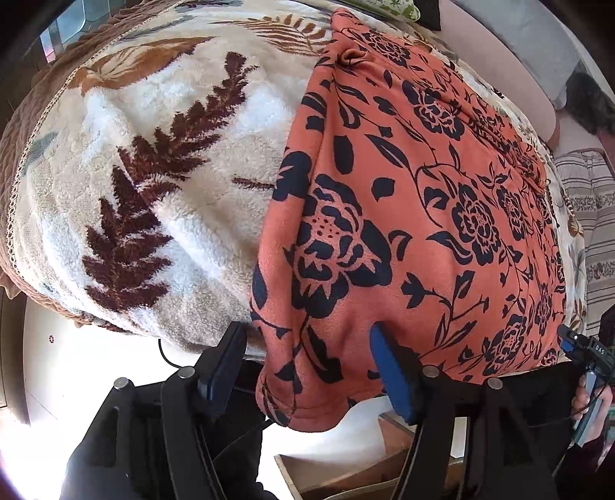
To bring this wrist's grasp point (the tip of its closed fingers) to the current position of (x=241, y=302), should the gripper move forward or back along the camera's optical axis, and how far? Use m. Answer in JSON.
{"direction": "back", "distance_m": 0.019}

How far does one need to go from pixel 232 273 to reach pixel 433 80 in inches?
12.54

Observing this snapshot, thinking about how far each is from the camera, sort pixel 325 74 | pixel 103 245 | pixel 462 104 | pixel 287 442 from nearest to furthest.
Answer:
pixel 103 245, pixel 325 74, pixel 462 104, pixel 287 442

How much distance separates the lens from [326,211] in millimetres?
113

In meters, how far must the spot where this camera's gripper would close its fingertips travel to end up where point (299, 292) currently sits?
0.031

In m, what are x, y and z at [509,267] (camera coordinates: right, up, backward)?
(0.192, -0.003, -0.162)

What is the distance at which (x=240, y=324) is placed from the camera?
0.110 metres

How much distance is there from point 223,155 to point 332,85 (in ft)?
0.315

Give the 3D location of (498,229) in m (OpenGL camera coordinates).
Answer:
(0.182, 0.033, -0.167)

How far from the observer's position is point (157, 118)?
0.107 meters

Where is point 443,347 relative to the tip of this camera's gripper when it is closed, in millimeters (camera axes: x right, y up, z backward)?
(96, -23, -7)

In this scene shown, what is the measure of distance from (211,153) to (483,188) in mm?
235

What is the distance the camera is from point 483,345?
6.01 inches

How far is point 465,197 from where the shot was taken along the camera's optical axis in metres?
0.159

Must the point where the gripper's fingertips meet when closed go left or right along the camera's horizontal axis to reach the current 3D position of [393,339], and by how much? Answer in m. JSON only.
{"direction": "right", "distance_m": 0.040}

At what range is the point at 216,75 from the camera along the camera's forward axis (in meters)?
0.122

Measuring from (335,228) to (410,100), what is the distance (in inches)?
6.59

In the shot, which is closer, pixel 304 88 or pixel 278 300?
pixel 278 300

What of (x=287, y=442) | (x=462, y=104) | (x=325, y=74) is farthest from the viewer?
(x=287, y=442)

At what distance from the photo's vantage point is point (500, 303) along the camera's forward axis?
15.4 centimetres

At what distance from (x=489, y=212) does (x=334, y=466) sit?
25.59 inches

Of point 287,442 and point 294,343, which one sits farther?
point 287,442

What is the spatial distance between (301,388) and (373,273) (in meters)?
0.068

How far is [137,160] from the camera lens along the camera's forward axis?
0.087 metres

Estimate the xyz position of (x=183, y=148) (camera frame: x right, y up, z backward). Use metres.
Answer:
(-0.069, 0.065, -0.108)

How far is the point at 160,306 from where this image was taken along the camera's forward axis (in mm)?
107

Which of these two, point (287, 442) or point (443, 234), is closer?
point (443, 234)
